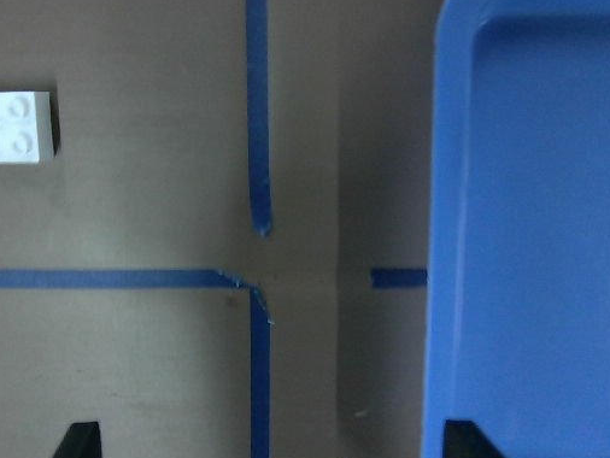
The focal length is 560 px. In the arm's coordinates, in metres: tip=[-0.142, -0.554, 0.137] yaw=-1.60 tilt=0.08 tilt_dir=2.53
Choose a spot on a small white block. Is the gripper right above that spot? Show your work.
Small white block: pixel (9, 123)
Spot straight below the gripper: (267, 295)
Error right in the picture ≈ -0.118 m
Error up in the picture ≈ 0.090 m
Picture right, in the arm's axes = (cos(yaw), sin(yaw)) = (cos(-1.60), sin(-1.60)) = (-0.029, -1.000)
Picture up, in the arm's axes = (-sin(yaw), cos(yaw)) = (1.000, -0.029)
Move = error right · picture right + error up · picture up = -0.118 · (-0.029, -1.000) + 0.090 · (1.000, -0.029) = (0.093, 0.115) m
Target = tip + move = (-0.142, -0.554) + (0.093, 0.115) = (-0.049, -0.439) m
Length of the move = √(0.093² + 0.115²) = 0.148 m
Lined up (within 0.02 m)? 0.148 ≥ 0.02, so no
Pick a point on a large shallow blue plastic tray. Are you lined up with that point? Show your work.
Large shallow blue plastic tray: pixel (521, 342)
Spot straight below the gripper: (267, 295)
Error right in the picture ≈ 0.127 m
Error up in the picture ≈ -0.025 m
Picture right, in the arm's axes = (cos(yaw), sin(yaw)) = (cos(-1.60), sin(-1.60)) = (-0.029, -1.000)
Picture up, in the arm's axes = (-sin(yaw), cos(yaw)) = (1.000, -0.029)
Move = error right · picture right + error up · picture up = 0.127 · (-0.029, -1.000) + (-0.025) · (1.000, -0.029) = (-0.029, -0.126) m
Target = tip + move = (-0.142, -0.554) + (-0.029, -0.126) = (-0.171, -0.680) m
Length of the move = √((-0.029)² + (-0.126)²) = 0.129 m
Lined up (within 0.02 m)? 0.129 ≥ 0.02, so no
